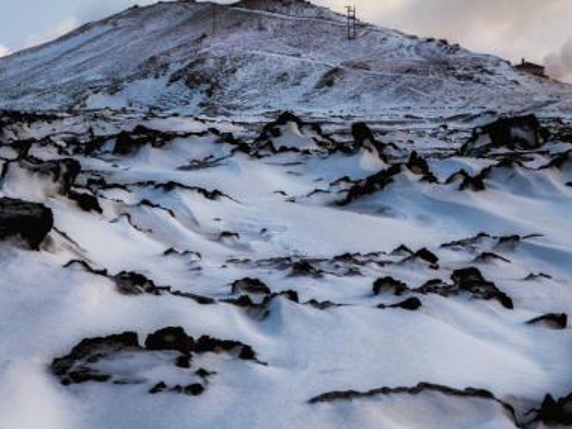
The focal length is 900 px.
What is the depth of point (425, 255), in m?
7.39
